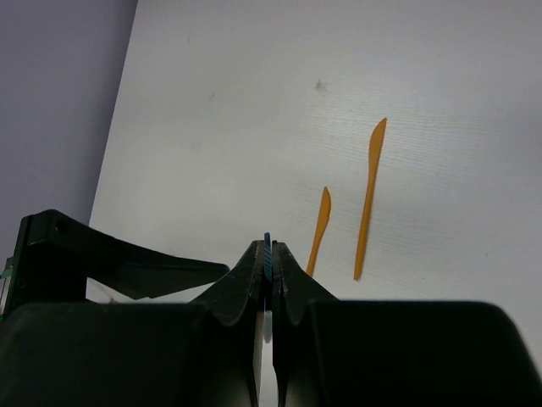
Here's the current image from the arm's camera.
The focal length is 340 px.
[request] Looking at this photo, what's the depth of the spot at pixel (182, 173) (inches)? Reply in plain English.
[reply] Close to 22.3 in.
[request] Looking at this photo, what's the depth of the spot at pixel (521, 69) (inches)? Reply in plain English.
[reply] Close to 12.3 in.
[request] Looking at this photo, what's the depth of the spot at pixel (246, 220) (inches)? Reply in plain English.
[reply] Close to 19.0 in.
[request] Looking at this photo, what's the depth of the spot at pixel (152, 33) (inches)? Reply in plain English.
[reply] Close to 25.8 in.
